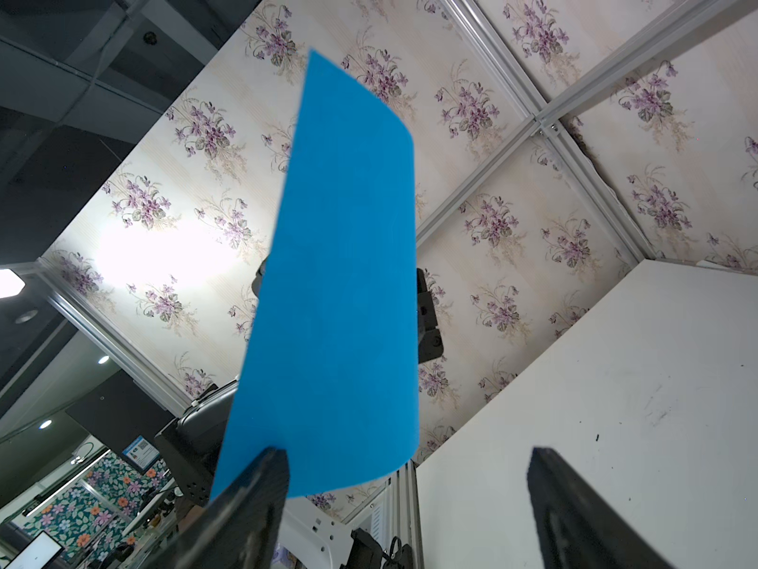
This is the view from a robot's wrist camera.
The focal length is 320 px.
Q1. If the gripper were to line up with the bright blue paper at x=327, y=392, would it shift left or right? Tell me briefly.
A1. Left!

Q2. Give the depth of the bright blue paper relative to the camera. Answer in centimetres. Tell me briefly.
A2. Looks like 10.3 centimetres.

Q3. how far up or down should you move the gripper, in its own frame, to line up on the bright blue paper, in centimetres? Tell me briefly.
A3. Roughly 1.2 centimetres up.

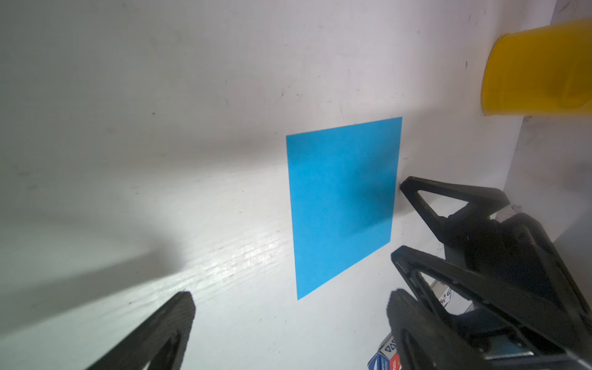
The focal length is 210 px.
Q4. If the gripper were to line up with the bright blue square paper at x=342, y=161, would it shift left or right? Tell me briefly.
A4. Right!

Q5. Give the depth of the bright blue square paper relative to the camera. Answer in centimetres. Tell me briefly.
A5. Looks like 15.1 centimetres.

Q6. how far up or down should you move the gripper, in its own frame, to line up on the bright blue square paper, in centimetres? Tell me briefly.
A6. Roughly 3.3 centimetres up.

